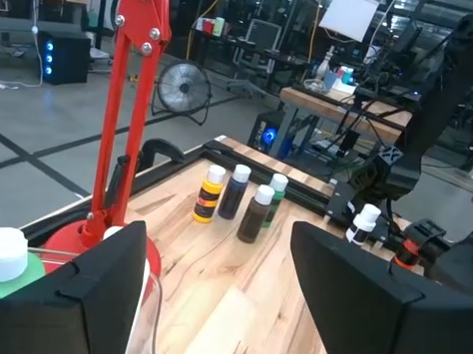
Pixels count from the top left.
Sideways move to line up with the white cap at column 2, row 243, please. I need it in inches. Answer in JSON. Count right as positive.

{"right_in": -5}

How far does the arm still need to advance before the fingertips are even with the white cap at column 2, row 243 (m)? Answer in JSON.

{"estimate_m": 0.07}

